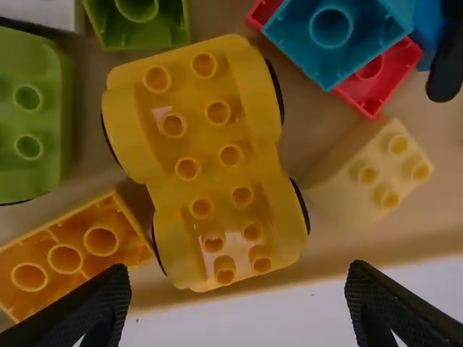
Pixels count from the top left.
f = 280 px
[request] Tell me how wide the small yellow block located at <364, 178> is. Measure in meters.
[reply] Approximately 0.047m.
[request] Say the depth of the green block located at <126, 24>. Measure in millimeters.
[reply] Somewhere near 100mm.
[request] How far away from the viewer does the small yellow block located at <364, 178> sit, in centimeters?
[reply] About 11.7cm from the camera.
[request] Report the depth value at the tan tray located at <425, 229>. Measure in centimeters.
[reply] It's roughly 15.0cm from the lens.
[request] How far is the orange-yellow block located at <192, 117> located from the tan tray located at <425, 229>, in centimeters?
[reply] Best guess: 13.7cm.
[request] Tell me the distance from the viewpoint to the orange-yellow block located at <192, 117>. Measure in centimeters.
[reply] The camera is 9.6cm from the orange-yellow block located at <192, 117>.
